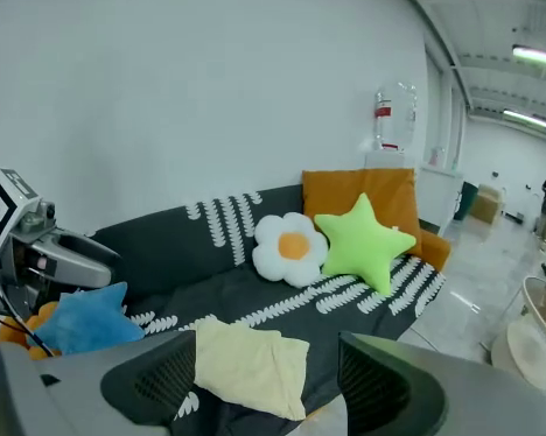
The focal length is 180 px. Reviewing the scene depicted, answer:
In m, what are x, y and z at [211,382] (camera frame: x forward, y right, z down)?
(0.249, -0.123, 0.328)

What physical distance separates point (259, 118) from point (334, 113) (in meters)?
0.451

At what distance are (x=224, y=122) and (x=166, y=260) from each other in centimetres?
55.7

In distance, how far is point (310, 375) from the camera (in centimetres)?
30.1

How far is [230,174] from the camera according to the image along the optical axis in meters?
0.709

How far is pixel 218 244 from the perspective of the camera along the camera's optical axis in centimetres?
65.3

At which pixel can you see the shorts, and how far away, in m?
(251,371), 0.300 m

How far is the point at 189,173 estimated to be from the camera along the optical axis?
0.622 meters

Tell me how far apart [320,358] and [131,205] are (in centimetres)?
76.6

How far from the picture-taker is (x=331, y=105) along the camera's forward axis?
2.848ft

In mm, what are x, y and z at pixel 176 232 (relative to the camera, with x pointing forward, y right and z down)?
(583, -346, 45)

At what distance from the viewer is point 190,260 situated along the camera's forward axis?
604 mm

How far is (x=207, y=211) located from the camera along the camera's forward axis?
642mm

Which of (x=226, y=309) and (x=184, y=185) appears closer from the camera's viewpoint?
(x=226, y=309)

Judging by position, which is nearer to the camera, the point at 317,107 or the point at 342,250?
the point at 342,250

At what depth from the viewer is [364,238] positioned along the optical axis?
22.41 inches

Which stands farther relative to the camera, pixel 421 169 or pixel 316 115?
pixel 421 169

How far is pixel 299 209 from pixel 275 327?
54.7 cm
